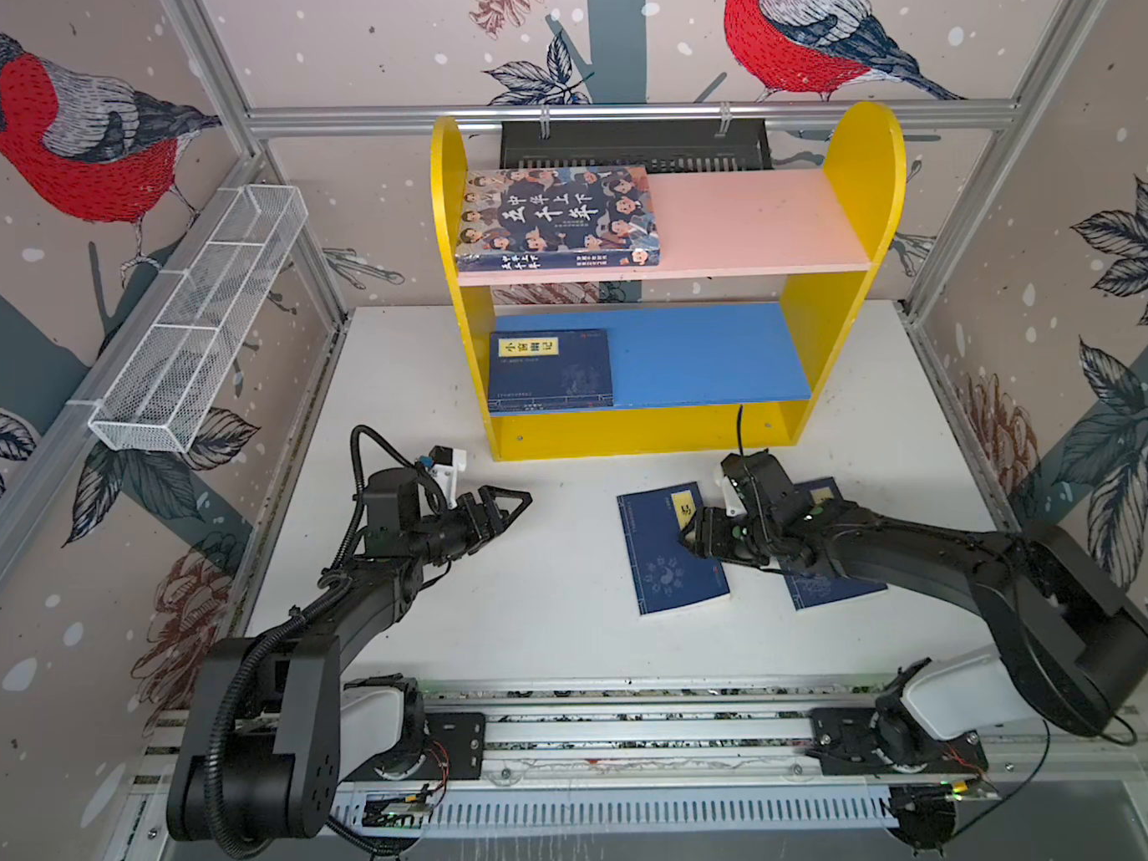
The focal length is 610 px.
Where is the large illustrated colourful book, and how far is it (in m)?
(515, 217), 0.731 m
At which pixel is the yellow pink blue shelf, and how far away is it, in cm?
(687, 378), 92.3 cm
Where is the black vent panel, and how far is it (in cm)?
(743, 145), 92.9 cm
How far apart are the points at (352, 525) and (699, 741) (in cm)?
50.4
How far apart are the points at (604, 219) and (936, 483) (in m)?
0.702
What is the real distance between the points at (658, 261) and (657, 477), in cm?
41.3
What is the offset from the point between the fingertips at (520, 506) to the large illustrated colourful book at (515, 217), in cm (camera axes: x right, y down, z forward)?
1.0, -38.0, -13.4
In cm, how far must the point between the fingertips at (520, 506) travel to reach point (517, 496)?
4.5
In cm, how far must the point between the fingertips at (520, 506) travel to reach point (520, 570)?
10.0
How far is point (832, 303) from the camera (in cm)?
77.0
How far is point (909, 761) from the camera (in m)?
0.666
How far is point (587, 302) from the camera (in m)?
1.253
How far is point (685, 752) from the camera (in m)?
0.747
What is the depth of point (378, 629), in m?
0.599
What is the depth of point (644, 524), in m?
0.927
